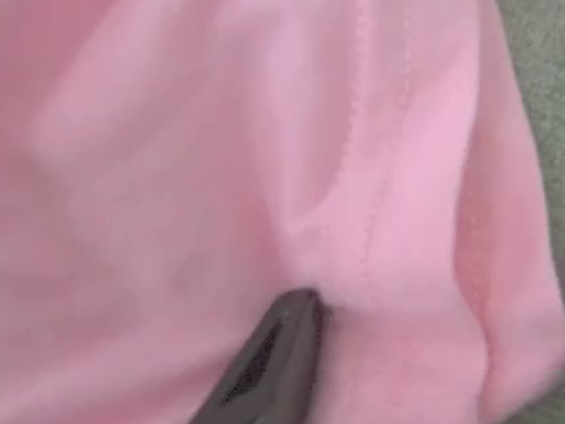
Find the distance between the spot at (x=473, y=225) and the camera. Measure in millimetres. Just the number.
99

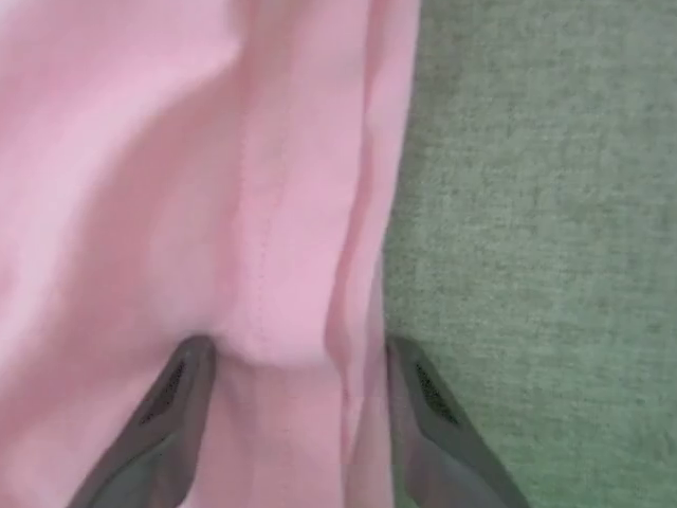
Find the distance between the spot at (x=249, y=316) and the camera. Measure in millimetres. Just the number.
107

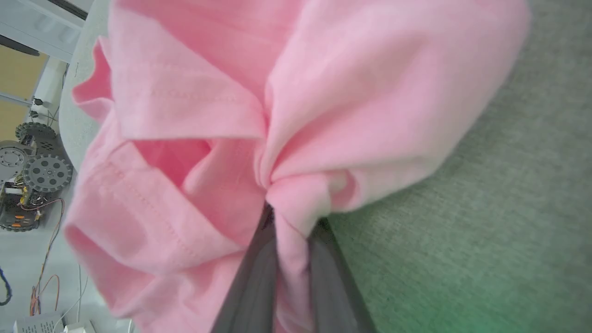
Find the distance between the spot at (x=444, y=297) and the camera. Measure in millimetres. Just the number.
67

